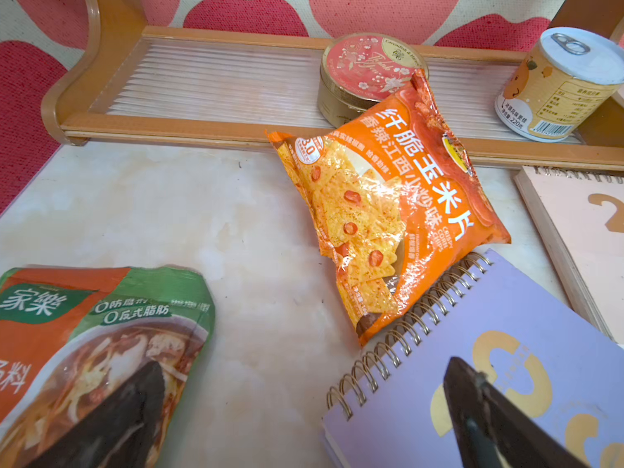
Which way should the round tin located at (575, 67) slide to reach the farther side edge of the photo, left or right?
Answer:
Left.
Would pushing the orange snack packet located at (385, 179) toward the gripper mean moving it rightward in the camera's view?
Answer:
No.
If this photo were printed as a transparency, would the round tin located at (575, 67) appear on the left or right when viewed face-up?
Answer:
Right.
